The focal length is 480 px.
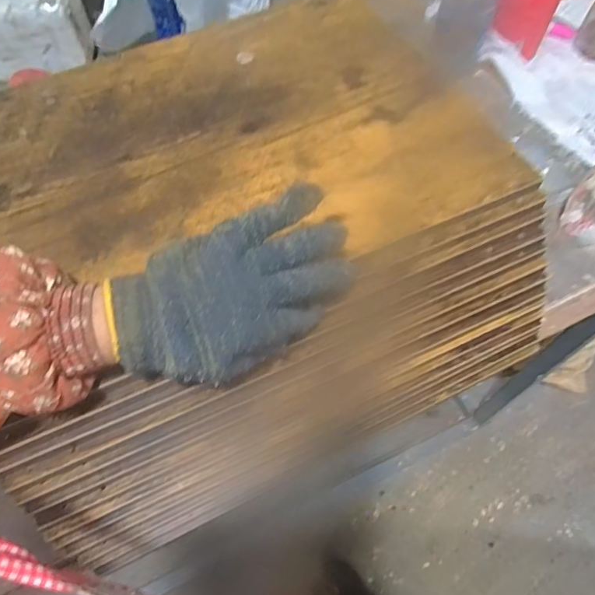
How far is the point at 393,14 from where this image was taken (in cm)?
87.8

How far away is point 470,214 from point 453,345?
124mm

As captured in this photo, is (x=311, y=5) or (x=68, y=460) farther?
(x=311, y=5)

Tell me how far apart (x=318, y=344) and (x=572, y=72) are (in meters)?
0.67

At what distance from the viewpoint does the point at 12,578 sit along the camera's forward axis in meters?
0.23

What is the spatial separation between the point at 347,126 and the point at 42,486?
0.39 metres

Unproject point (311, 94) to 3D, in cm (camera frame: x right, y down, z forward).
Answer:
(1.1, -18.6, 46.4)

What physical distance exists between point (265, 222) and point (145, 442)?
189 millimetres

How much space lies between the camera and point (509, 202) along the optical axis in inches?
15.90

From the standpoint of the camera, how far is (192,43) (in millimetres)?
501

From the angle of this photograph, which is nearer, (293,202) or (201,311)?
(201,311)

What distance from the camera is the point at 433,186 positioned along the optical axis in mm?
406

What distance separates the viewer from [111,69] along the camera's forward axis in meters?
0.48

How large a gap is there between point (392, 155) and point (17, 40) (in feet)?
1.98

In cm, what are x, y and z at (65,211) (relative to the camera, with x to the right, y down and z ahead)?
(-19.1, -7.0, 38.8)

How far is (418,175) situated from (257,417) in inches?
9.42

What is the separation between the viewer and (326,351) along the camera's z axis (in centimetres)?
38.8

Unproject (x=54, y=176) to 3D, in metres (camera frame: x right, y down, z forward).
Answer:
(-0.209, -0.103, 0.408)

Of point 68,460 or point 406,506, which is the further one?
point 406,506

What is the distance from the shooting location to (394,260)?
38.4cm

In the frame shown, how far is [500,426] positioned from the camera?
1.33 m

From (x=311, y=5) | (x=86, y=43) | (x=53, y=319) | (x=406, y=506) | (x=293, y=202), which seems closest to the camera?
(x=53, y=319)

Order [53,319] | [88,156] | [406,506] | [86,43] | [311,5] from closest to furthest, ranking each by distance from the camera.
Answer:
[53,319] < [88,156] < [311,5] < [86,43] < [406,506]
